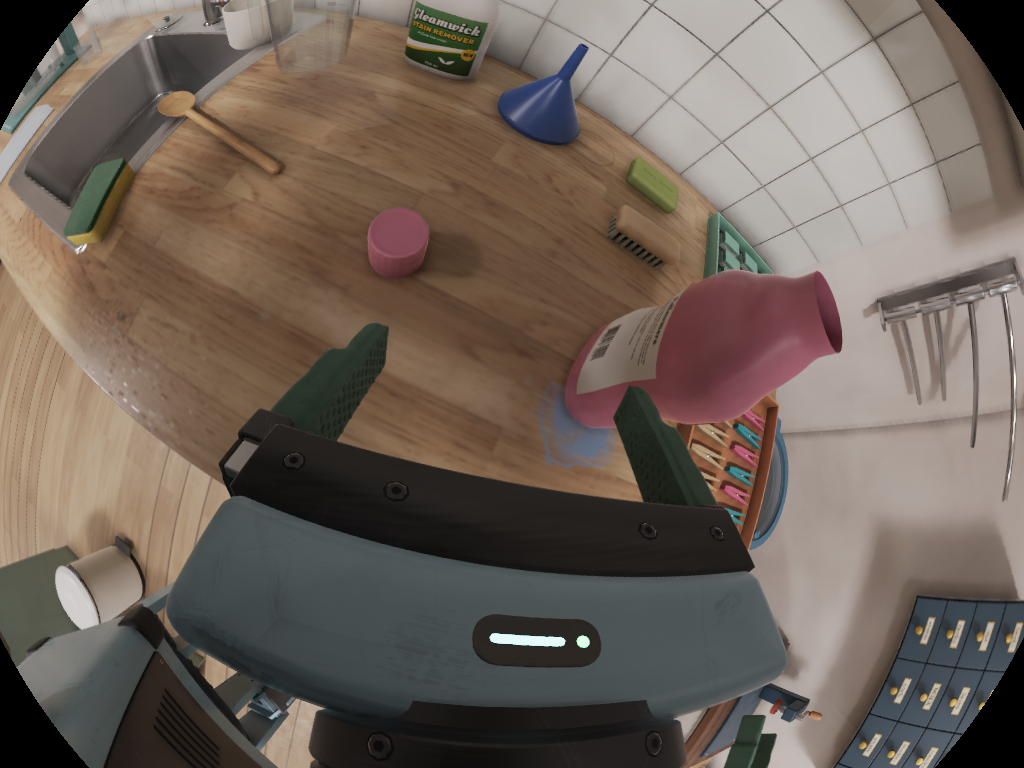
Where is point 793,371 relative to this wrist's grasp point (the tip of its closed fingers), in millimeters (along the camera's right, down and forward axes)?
(150, -2, -14)

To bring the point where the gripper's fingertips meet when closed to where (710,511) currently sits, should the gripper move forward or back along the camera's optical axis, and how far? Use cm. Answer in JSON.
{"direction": "back", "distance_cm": 8.1}

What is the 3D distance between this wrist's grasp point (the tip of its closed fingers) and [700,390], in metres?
0.104

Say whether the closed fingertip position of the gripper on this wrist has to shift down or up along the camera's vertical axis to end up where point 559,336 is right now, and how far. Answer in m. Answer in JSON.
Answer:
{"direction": "up", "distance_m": 0.040}

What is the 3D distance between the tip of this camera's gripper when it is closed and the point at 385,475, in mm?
98

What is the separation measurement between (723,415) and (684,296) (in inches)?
3.41

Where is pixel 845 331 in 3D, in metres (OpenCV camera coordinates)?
(0.759, -0.119, 0.515)

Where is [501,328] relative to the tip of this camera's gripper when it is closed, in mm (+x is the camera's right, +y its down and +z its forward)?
(-8, -44, 144)

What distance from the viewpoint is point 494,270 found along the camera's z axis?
0.302 metres

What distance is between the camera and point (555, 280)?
0.323 meters

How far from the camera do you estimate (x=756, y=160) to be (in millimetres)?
340

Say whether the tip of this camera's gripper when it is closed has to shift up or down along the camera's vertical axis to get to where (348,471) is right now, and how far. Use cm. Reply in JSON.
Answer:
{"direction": "down", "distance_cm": 2.0}

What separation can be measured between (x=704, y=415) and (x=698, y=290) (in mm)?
82

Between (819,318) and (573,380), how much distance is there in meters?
0.203

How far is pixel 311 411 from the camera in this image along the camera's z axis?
8.4 centimetres

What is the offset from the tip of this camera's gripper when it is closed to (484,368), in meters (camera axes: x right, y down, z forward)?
(-0.021, -0.009, 0.134)

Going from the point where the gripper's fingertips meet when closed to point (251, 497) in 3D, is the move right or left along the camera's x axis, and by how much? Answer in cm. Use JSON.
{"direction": "left", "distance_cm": 4.3}

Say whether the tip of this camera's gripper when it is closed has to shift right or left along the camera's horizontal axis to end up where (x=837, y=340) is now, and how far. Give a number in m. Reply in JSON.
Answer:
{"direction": "right", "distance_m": 0.181}

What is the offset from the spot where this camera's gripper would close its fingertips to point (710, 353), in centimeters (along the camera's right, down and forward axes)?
(10.6, -1.2, 0.7)

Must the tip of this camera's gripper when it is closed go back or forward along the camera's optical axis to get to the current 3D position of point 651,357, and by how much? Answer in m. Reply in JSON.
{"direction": "forward", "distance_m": 0.050}
